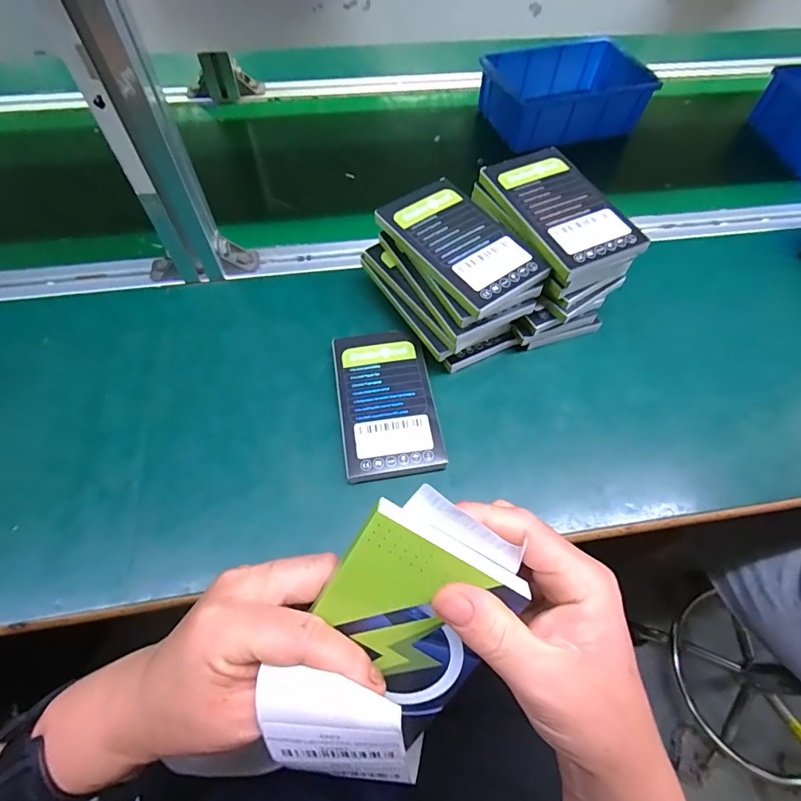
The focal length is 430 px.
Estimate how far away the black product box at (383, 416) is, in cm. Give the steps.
Opposite edges: (374, 333), (397, 477)
Real size ≈ 12.3 cm
Apparent size = sqrt((397 - 374)^2 + (477 - 333)^2) = 146 px
Distance from the camera = focal length * real size / apparent size = 430 * 12.3 / 146 = 36.2 cm
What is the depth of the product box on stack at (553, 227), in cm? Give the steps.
Opposite edges: (503, 162), (617, 276)
Real size ≈ 13.4 cm
Apparent size = sqrt((617 - 503)^2 + (276 - 162)^2) = 161 px
Distance from the camera = focal length * real size / apparent size = 430 * 13.4 / 161 = 35.8 cm
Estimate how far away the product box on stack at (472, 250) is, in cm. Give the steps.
Opposite edges: (396, 199), (519, 302)
Real size ≈ 13.2 cm
Apparent size = sqrt((519 - 396)^2 + (302 - 199)^2) = 160 px
Distance from the camera = focal length * real size / apparent size = 430 * 13.2 / 160 = 35.5 cm
